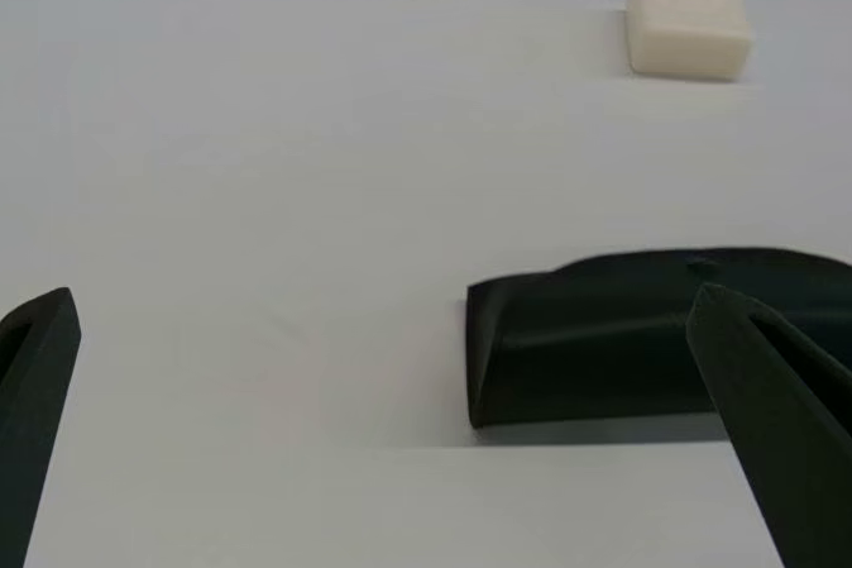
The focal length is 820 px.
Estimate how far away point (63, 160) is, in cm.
41.6
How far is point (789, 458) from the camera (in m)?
0.096
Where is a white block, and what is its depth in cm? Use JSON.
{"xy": [689, 20], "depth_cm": 44.3}
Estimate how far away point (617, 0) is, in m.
0.525
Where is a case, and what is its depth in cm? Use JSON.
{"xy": [649, 337], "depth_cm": 27.3}
